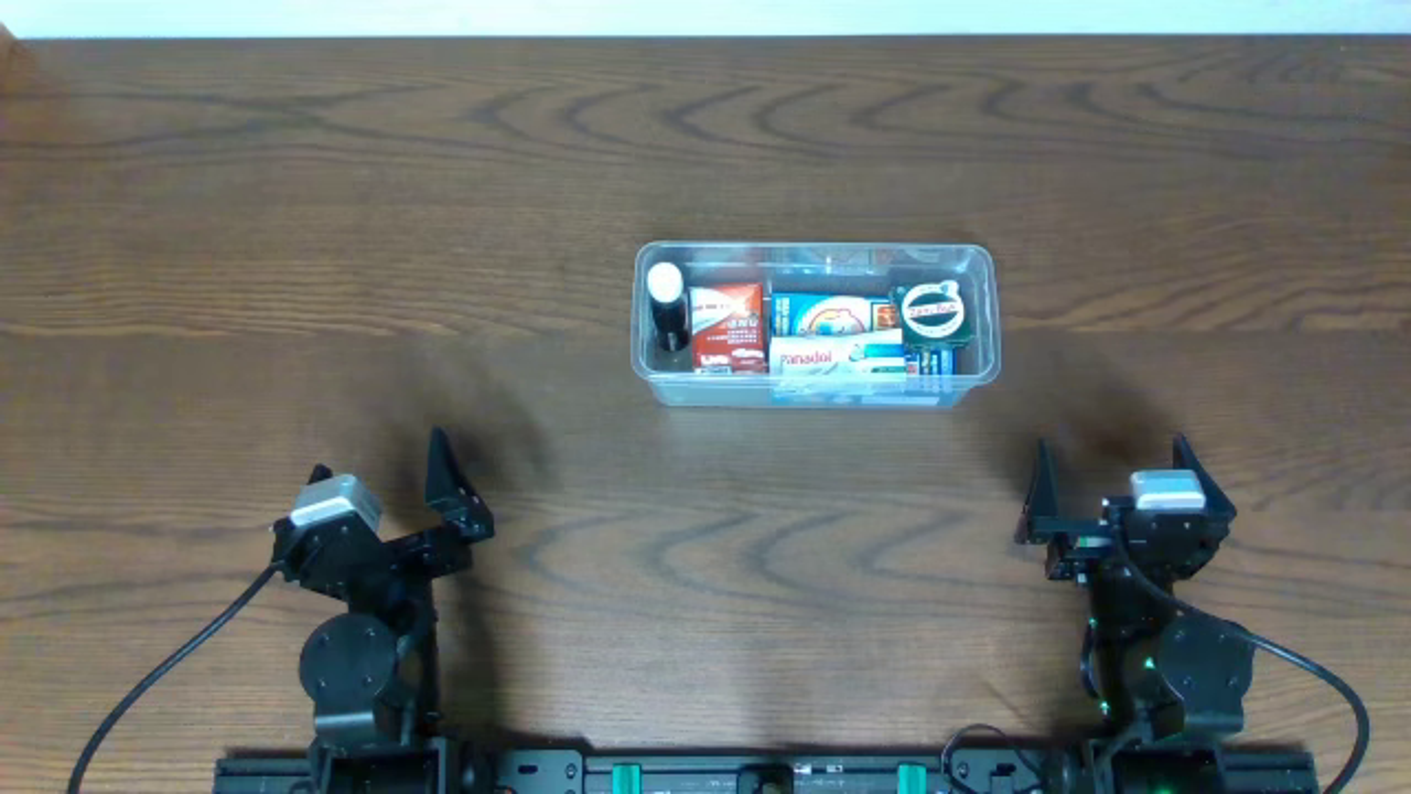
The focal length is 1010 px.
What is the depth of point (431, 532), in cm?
68.6
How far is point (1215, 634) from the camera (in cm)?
59.7
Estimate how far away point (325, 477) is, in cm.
76.1
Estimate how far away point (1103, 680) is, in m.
0.681
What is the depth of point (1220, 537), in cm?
71.1
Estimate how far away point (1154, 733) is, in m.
0.620
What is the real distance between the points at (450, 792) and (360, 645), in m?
0.130
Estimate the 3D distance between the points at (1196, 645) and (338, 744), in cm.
51.8
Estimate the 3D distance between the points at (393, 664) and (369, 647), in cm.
1.8
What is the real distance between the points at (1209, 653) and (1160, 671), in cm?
3.1
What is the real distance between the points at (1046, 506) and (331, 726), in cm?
48.7
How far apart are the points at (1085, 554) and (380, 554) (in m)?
0.483
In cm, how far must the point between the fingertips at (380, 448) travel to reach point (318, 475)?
4.9
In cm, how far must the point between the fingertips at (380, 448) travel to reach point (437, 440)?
5.5
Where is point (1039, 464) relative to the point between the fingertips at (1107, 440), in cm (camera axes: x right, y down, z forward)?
-5.7, 1.7, -1.7
